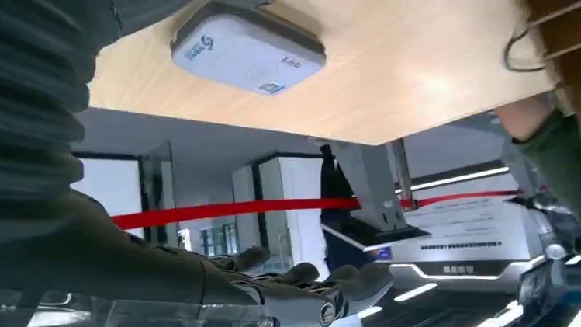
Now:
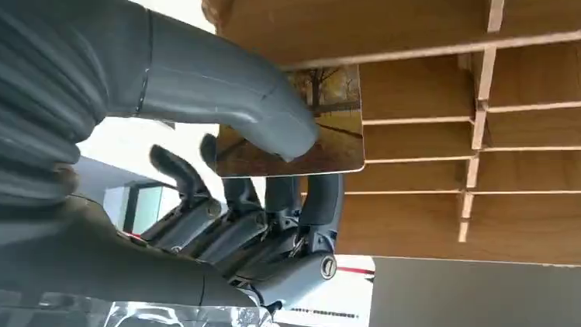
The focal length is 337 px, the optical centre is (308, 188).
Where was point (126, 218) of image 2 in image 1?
[255, 193]
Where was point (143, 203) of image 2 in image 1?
[265, 176]
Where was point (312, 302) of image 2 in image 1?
[446, 237]
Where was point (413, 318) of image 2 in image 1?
out of view
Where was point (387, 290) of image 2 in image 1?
out of view
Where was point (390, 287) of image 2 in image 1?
out of view
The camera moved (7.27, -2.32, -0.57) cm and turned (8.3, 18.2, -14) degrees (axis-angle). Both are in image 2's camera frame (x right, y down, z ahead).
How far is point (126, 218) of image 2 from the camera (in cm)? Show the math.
In image 1: (255, 193)
Lens distortion: small
With the camera's turn undone = (255, 193) rotated by (-8.3, -18.2, 14) degrees = (129, 217)
Parallax in x = 129 - 126 = 3 px, too small to triangulate
Estimated depth ≈ 384.7 cm
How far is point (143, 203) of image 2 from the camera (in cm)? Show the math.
In image 1: (265, 176)
Lens distortion: small
With the camera's turn undone = (265, 176) rotated by (-8.3, -18.2, 14) degrees = (147, 201)
Parallax in x = 147 - 143 = 4 px, too small to triangulate
Estimated depth ≈ 370.4 cm
